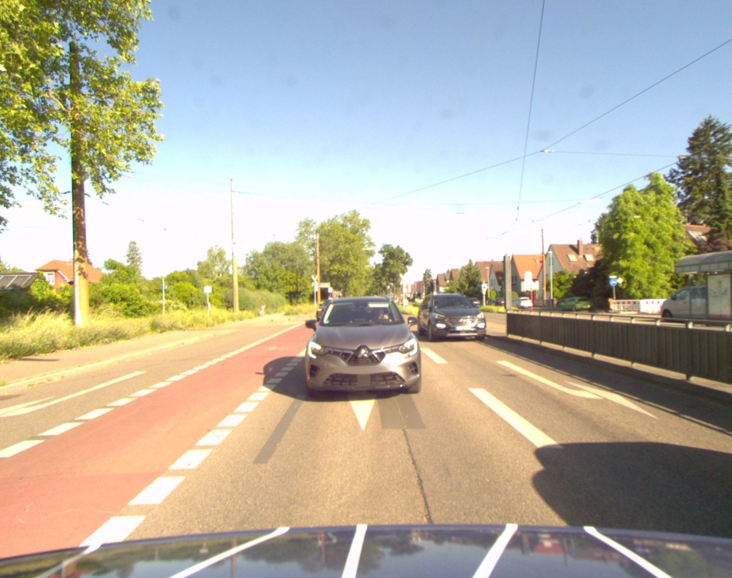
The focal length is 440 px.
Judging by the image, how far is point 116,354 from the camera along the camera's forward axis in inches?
531

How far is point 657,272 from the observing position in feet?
133

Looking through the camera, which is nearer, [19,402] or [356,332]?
[356,332]

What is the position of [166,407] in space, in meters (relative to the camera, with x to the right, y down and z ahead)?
(-3.22, 1.93, 7.08)

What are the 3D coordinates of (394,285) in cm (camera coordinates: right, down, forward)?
(493, -40, 7449)

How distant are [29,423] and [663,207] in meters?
48.1

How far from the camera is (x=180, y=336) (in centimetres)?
1924

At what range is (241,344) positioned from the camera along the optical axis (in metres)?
16.7

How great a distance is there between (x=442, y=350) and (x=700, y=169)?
8070cm

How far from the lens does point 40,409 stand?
23.8 feet

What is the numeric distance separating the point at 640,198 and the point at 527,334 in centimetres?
3525

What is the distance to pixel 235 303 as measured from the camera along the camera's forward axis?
33.0 meters

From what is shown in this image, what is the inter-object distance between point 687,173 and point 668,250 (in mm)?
41996

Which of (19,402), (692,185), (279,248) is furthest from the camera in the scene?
(692,185)

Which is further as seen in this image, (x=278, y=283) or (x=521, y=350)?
(x=278, y=283)

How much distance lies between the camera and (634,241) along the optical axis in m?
39.7

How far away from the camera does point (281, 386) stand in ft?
28.1

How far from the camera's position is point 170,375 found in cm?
1033

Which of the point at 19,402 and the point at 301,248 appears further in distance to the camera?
the point at 301,248

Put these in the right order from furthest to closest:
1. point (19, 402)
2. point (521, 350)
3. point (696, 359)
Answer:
1. point (521, 350)
2. point (19, 402)
3. point (696, 359)

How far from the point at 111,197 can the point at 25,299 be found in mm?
20552

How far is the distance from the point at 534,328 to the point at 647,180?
128 feet

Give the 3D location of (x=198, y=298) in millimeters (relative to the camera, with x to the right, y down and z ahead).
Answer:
(-13151, 872, 34644)
